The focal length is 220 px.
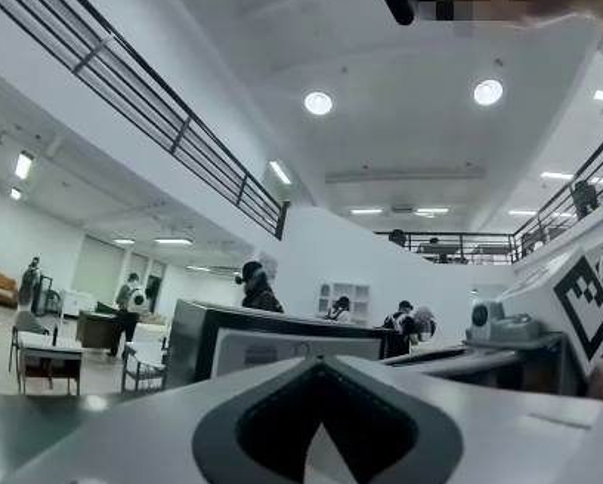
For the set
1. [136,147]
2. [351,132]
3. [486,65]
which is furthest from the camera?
[351,132]

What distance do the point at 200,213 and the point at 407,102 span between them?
4.872 m

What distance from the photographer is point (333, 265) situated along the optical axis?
465.5cm

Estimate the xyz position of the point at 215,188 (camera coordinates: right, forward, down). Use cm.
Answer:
(-137.7, 341.0, -84.5)

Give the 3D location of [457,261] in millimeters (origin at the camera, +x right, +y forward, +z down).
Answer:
(4515, 5584, 550)

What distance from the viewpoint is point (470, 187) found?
5938mm

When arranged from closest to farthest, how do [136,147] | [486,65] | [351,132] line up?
[136,147] < [486,65] < [351,132]

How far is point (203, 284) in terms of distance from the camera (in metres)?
6.830

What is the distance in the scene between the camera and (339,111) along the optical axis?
4.969 m

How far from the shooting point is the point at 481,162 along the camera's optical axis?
195.58 inches

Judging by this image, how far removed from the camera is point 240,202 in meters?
4.249

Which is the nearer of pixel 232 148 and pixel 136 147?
pixel 136 147

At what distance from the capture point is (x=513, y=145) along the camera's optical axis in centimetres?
405.1

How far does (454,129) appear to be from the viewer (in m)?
4.459

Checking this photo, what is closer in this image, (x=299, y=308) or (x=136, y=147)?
(x=136, y=147)

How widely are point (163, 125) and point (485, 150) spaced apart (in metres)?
7.089

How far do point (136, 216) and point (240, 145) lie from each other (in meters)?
2.506

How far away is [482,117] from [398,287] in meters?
4.460

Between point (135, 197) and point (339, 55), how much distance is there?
15.053 ft

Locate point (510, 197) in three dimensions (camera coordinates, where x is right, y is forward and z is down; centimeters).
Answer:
(672.8, 542.9, -148.8)

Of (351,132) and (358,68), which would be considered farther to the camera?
(351,132)

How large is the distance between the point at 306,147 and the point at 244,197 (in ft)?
9.521

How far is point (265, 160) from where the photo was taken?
5.266m
